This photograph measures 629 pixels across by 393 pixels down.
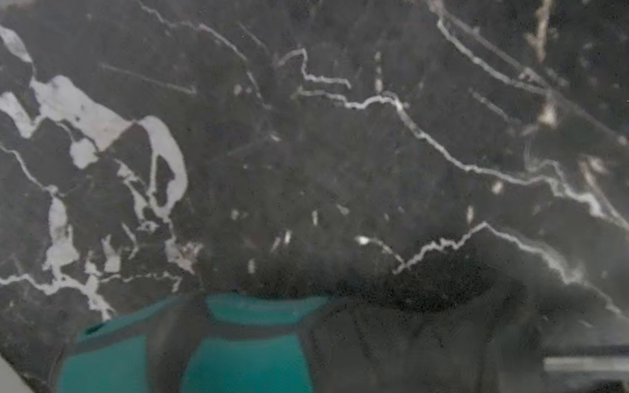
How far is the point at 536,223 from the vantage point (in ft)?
0.255

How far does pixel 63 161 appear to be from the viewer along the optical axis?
120mm

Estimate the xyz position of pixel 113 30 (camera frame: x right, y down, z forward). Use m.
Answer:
(-0.041, -0.032, 0.112)

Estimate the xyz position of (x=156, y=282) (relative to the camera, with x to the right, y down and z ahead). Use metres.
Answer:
(-0.034, 0.019, 0.112)

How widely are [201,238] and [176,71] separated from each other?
0.032m

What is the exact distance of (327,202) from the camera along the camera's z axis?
9.4 centimetres

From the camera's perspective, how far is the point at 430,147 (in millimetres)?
85

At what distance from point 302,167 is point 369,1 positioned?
0.031 metres

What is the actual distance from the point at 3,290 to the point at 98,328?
0.033 m

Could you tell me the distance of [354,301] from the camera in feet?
0.292

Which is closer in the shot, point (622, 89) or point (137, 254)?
point (622, 89)

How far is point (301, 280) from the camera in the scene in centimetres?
9.7

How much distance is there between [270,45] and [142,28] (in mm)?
30

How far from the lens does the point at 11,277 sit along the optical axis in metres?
0.129

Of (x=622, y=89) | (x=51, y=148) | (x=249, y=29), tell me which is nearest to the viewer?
(x=622, y=89)

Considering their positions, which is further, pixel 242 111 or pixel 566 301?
pixel 242 111

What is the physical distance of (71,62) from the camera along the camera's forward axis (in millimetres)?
117
